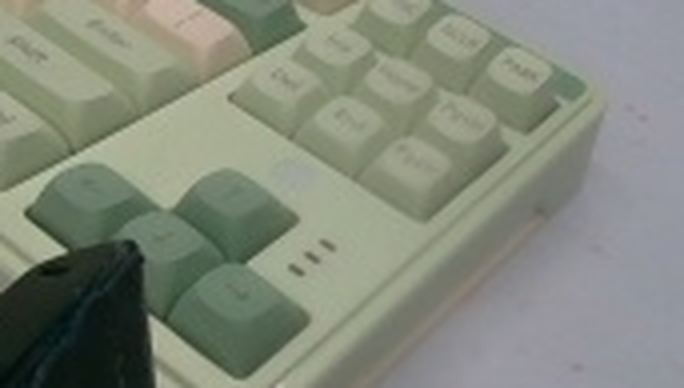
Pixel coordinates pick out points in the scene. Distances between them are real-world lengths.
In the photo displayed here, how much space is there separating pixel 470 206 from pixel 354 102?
37 mm

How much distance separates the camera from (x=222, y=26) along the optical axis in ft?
0.725

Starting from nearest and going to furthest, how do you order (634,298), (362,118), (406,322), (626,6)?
(406,322)
(362,118)
(634,298)
(626,6)

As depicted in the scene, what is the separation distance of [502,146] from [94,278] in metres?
0.138

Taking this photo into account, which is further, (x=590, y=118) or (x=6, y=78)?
(x=590, y=118)

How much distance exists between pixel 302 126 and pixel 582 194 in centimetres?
9.6

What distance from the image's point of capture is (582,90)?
0.237m

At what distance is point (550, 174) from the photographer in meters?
0.221

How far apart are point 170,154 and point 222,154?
1.1 cm

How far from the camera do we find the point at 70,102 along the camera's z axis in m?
0.190

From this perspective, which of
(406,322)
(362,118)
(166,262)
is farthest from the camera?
(362,118)

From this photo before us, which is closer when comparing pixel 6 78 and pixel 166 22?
pixel 6 78

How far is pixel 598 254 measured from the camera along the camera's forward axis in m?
0.237

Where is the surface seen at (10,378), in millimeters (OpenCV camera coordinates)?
(-26, 15, 71)

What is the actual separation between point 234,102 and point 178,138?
0.020 meters

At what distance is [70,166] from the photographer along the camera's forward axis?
18.7 cm

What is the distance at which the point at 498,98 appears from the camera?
0.220 meters

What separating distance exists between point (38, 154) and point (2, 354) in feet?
0.381

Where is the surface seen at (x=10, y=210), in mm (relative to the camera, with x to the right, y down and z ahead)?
(-64, 3, 175)

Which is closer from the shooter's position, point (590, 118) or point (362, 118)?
point (362, 118)

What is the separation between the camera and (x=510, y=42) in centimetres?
24.8

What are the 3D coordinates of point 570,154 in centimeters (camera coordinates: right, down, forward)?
(6.1, -1.1, 23.0)

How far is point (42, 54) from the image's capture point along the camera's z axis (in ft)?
0.663
